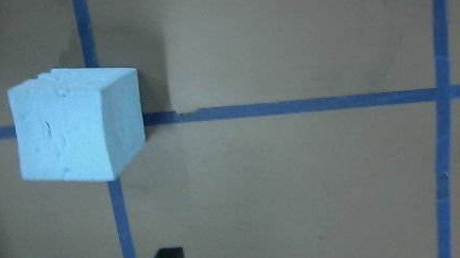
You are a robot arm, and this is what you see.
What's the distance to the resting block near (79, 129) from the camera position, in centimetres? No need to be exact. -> 30
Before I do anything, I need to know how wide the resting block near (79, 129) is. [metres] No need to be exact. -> 0.08
